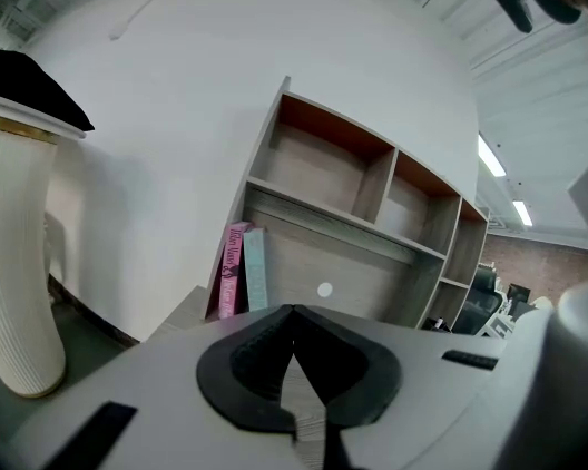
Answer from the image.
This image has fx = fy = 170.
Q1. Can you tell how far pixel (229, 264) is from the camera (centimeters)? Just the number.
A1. 30.3

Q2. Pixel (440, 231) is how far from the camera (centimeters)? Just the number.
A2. 46.2

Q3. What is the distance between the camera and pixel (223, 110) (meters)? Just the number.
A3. 0.394

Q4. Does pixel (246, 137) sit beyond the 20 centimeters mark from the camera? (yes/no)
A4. yes

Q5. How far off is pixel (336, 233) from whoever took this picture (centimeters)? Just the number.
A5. 48.3

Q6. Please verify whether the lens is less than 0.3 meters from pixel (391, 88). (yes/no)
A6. no

